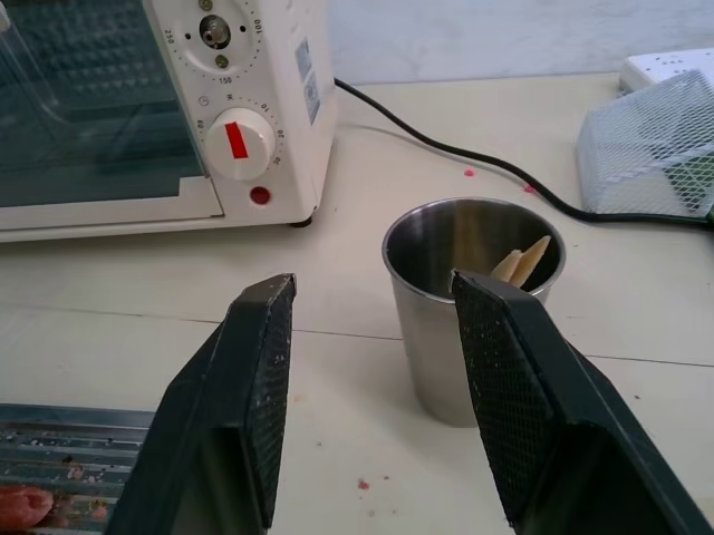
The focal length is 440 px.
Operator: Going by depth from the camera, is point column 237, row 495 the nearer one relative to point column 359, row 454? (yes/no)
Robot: yes
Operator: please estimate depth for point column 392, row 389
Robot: around 0.219 m
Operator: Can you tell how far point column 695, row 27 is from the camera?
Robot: around 0.444 m
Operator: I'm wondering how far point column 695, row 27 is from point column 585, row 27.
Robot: around 0.104 m
